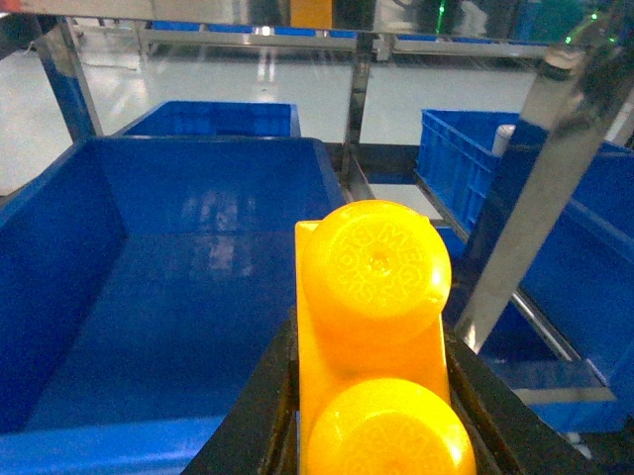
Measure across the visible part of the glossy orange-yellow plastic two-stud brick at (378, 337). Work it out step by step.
True size ≈ 2.8 cm
Endpoints: (300, 339), (442, 337)
Size in the image = √((442 - 300)² + (339 - 337)²) = 142 px
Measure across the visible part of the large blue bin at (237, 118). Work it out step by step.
True size ≈ 33.1 cm
Endpoints: (139, 118), (298, 119)
Size in the image = √((298 - 139)² + (119 - 118)²) = 159 px
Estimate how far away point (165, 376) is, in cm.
45.2
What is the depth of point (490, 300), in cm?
34.7
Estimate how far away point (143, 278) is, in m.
0.59
